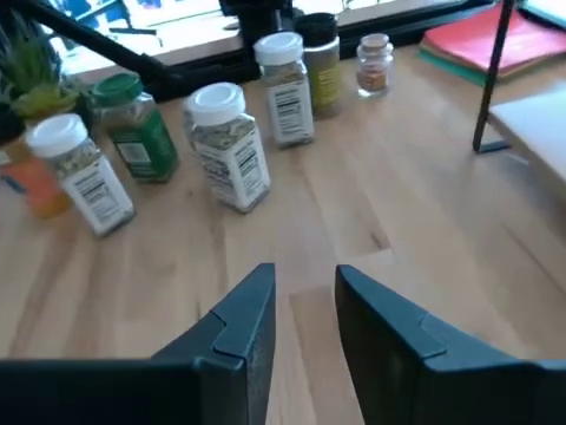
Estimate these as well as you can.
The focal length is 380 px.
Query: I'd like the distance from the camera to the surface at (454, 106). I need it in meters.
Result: Approx. 0.425 m.
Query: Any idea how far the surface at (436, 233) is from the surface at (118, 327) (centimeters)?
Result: Approx. 25.8 cm.
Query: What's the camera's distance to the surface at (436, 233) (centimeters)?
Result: Approx. 30.7 cm.
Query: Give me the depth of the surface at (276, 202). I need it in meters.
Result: Approx. 0.359 m.
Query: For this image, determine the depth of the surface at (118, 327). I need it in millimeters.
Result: Approx. 286 mm.
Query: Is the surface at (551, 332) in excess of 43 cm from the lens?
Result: No.
